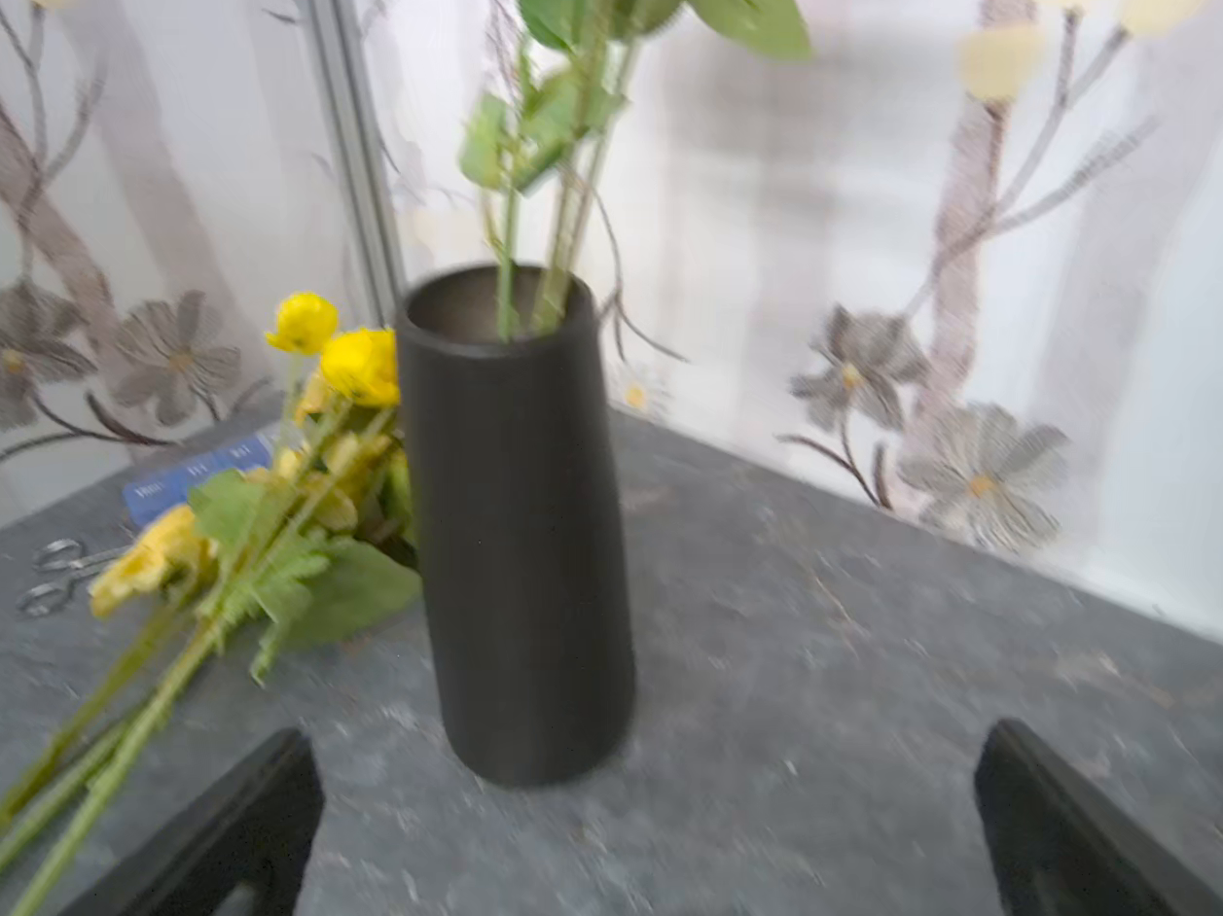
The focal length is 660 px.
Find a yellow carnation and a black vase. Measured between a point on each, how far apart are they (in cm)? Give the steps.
Yellow carnation: at (360, 358), depth ≈ 42.0 cm
Black vase: at (502, 403), depth ≈ 21.1 cm
Gap in the image plane ≈ 13.6 cm
Depth gap = 42.0 − 21.1 = 20.9 cm
Straight-line distance = √(gap in the image plane² + depth gap²) = √(13.6² + 20.9²) = 24.9 cm
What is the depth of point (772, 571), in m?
0.443
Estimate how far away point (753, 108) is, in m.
0.443
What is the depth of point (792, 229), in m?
0.459
